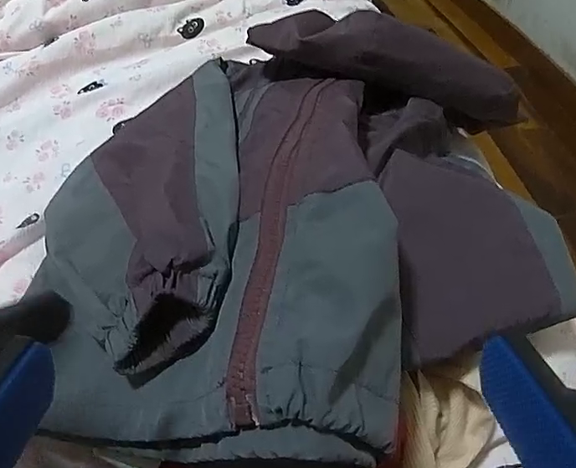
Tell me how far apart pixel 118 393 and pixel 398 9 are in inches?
71.87

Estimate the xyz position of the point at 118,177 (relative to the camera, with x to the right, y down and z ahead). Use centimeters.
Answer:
(-11.9, -3.8, 34.6)

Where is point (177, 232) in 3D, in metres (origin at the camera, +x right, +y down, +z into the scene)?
(-0.055, 0.000, 0.254)

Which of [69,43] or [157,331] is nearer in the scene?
[157,331]

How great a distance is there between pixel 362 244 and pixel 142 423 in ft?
0.461

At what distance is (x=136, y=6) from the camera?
561 mm

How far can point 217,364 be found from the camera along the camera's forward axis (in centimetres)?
21.0

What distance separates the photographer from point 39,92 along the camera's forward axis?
518mm

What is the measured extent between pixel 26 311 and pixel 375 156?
212 millimetres

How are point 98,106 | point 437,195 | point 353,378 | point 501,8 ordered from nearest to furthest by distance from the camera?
point 353,378 → point 437,195 → point 98,106 → point 501,8

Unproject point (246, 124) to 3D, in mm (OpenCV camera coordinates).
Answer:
(-28, -74, 340)

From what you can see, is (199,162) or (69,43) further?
(69,43)

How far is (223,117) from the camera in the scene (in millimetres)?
343

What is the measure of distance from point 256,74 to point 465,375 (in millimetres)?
319

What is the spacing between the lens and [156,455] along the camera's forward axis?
23.7 centimetres

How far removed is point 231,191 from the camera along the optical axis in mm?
279

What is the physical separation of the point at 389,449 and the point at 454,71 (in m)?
0.272

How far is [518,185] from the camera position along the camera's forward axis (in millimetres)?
1133

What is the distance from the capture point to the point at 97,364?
0.870ft

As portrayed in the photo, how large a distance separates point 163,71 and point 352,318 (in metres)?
0.395

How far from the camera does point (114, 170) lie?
35.4 cm

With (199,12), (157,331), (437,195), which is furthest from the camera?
(199,12)

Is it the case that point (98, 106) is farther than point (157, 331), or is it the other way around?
point (98, 106)
